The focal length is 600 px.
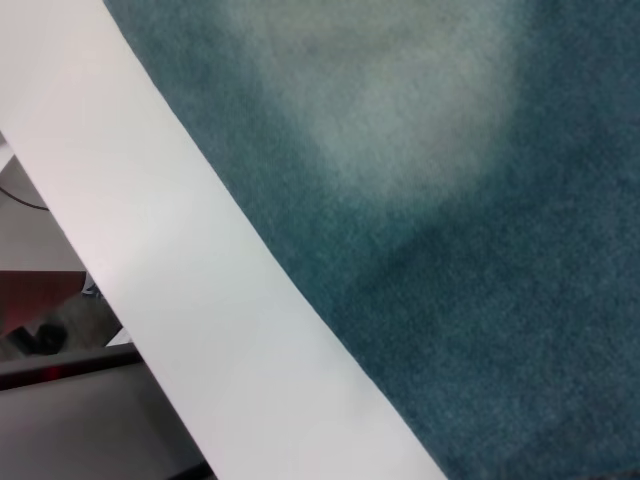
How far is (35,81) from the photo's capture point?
1.013ft

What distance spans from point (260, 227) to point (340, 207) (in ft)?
0.120

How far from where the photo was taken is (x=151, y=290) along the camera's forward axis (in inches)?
10.83

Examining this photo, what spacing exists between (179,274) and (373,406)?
10.4 centimetres

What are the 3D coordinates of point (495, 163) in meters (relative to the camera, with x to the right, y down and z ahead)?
(0.060, -0.028, 0.215)

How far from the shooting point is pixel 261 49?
255 millimetres

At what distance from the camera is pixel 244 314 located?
0.255m

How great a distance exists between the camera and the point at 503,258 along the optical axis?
21.3cm

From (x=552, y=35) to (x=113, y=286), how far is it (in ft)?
0.697

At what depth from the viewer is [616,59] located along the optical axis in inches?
7.87

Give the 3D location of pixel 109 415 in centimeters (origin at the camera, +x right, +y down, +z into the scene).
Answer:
(-21.2, 17.0, 59.6)

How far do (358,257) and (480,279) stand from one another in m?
0.047

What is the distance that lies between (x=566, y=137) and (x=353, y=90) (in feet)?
0.265

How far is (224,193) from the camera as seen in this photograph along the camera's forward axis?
26.1 cm

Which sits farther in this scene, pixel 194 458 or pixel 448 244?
pixel 194 458

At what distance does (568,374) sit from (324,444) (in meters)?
0.095

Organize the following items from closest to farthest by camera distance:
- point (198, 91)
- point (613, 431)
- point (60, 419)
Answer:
point (613, 431)
point (198, 91)
point (60, 419)

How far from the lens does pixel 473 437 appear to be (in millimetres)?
214

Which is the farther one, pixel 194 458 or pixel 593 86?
pixel 194 458

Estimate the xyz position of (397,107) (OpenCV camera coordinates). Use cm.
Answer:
(2.7, -5.1, 23.0)

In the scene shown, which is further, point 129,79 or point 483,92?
point 129,79

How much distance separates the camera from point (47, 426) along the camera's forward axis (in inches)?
21.21

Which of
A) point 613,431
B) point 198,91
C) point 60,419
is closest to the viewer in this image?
point 613,431
